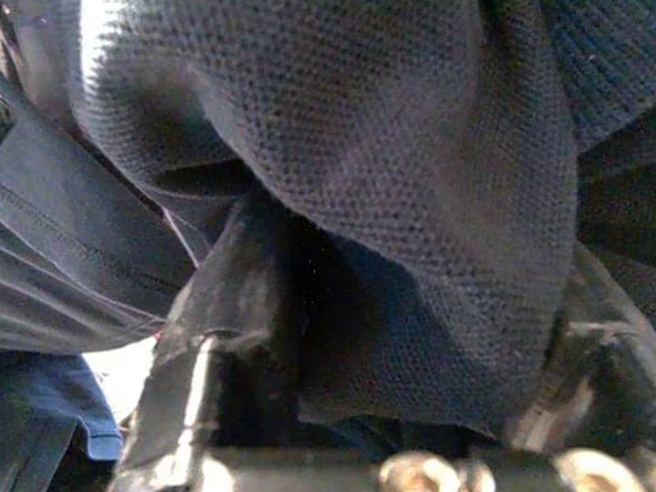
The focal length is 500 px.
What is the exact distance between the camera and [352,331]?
0.240ft

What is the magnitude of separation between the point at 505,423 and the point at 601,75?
4.6 centimetres

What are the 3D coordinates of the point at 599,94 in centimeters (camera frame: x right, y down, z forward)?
(3.4, -1.9, 6.0)

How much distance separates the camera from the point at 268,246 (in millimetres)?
71

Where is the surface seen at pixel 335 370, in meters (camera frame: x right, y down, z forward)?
(0.001, 0.018, 0.074)

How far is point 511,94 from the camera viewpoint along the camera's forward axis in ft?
0.197

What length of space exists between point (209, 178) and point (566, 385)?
5.7 cm

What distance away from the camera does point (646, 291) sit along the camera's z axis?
101 mm

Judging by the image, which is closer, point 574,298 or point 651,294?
point 574,298

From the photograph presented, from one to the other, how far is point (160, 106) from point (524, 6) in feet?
0.152

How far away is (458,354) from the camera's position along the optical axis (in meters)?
0.062

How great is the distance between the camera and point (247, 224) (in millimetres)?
75

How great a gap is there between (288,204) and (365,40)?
20 millimetres

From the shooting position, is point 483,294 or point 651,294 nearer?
point 483,294

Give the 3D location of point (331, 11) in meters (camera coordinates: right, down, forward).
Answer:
(0.000, -0.024, 0.049)

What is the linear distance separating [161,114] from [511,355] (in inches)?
2.07

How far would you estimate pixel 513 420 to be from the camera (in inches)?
2.59

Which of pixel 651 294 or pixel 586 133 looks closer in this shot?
pixel 586 133

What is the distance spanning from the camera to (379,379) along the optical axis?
70 millimetres

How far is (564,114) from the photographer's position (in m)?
0.060
